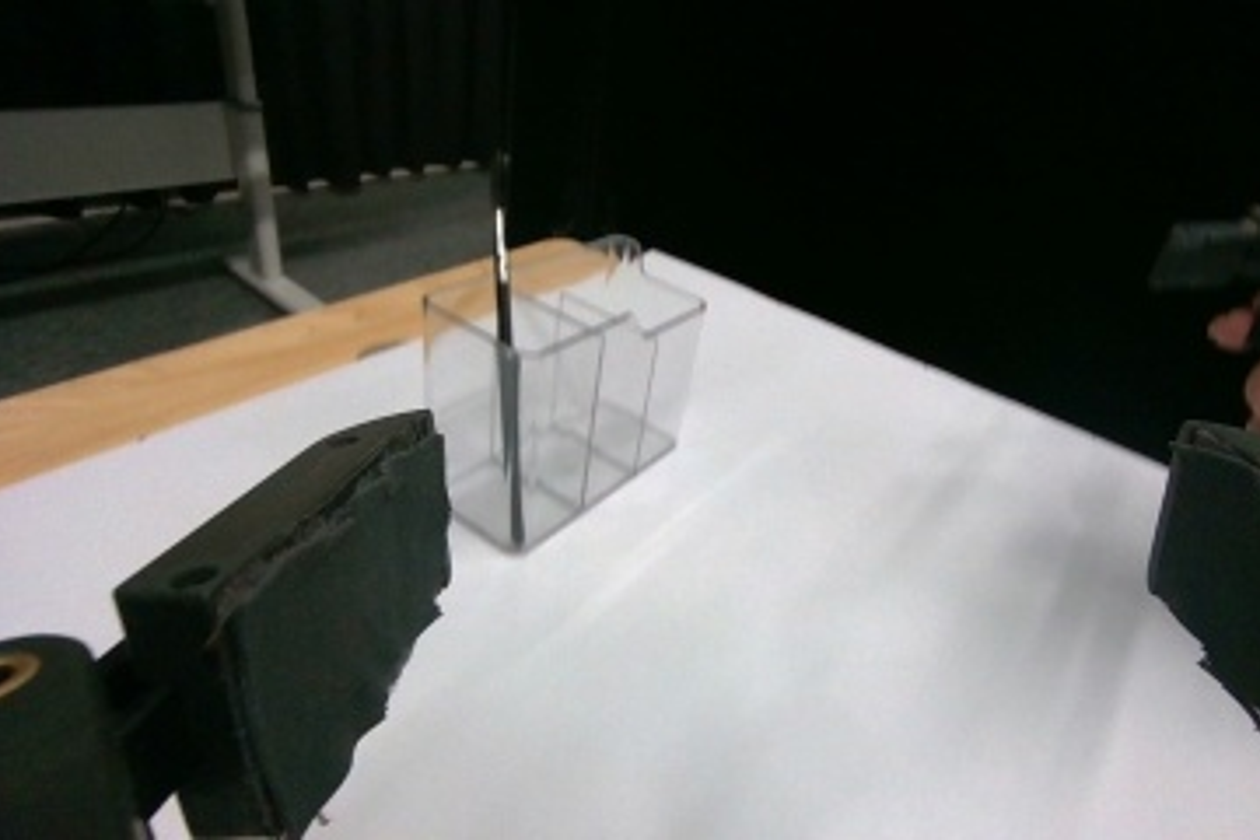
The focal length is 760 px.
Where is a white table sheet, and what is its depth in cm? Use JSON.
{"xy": [838, 642], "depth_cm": 32.3}
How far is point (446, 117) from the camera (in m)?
2.288
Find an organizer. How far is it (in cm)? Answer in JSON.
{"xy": [561, 407], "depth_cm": 30.6}
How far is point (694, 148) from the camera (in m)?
1.301
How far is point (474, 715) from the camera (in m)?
0.262
